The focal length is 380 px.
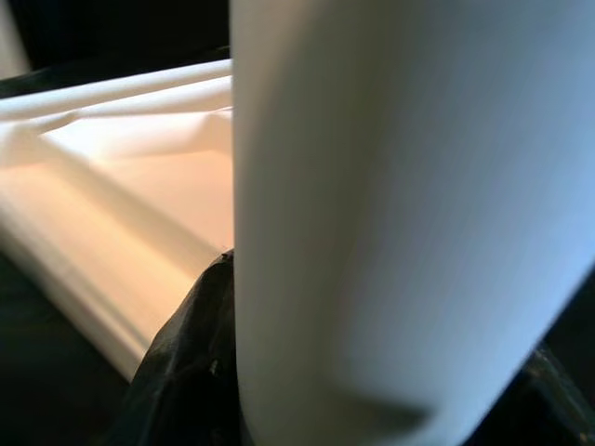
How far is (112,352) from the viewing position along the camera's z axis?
0.481 feet

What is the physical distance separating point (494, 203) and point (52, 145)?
0.862 feet

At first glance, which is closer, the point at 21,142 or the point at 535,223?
the point at 535,223

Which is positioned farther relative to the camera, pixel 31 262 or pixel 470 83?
pixel 31 262

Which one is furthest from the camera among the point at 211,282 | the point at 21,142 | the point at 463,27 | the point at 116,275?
the point at 21,142

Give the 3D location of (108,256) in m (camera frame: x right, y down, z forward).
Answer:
(-0.089, 0.018, 0.175)

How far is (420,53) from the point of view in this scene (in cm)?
4.2

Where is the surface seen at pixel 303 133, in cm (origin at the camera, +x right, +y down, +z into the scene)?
(0.1, -1.1, 4.8)

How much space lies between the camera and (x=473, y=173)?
0.151ft

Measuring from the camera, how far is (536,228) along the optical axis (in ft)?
0.167

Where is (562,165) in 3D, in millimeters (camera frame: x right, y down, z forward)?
(34, -7, 48)

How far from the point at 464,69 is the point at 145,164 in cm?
24.6

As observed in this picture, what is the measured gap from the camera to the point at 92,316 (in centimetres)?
15.5

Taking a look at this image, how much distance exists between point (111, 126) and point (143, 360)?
0.236 m

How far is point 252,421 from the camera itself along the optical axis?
0.061 meters

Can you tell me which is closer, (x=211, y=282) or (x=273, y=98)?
(x=273, y=98)

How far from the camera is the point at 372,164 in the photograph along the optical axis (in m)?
0.047

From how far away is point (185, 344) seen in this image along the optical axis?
6.0 cm

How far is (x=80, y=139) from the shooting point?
24.6 cm

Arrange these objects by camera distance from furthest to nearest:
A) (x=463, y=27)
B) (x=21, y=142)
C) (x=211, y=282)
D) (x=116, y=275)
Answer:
(x=21, y=142) → (x=116, y=275) → (x=211, y=282) → (x=463, y=27)
